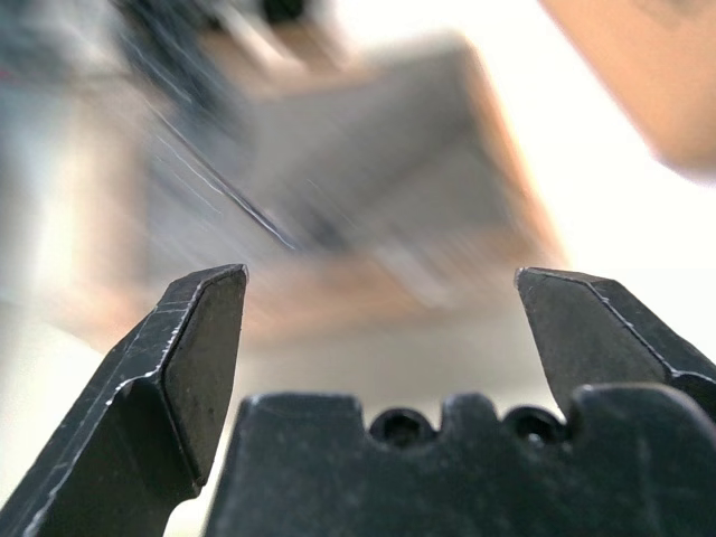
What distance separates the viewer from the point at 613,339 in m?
0.068

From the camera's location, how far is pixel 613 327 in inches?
2.68

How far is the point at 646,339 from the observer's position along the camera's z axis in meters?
0.063

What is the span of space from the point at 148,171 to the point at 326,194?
0.097m

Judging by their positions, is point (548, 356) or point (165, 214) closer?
point (548, 356)

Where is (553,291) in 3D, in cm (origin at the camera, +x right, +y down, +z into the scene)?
(4.0, 0.5, 8.7)

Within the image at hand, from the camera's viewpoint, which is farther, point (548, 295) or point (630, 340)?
point (548, 295)

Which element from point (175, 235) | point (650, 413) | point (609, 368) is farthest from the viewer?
point (175, 235)

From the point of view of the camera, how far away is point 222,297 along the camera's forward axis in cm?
8.3

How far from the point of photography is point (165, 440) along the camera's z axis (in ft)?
0.201

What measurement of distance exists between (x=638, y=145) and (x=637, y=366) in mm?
353

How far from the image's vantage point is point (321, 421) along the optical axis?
0.167 feet

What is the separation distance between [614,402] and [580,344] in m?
0.029

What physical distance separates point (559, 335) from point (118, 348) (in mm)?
76

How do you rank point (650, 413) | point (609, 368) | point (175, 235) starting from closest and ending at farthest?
point (650, 413), point (609, 368), point (175, 235)

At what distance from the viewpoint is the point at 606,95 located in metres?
0.354

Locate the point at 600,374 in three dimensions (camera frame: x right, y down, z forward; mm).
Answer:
(40, 17, 71)

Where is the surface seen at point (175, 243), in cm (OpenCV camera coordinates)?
(-8.9, -1.2, 22.0)

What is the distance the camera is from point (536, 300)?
9.5 cm

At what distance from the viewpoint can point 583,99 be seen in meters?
0.351

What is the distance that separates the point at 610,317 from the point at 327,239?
0.568ft

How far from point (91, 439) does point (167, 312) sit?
0.071 feet

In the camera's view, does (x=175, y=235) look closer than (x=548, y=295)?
No
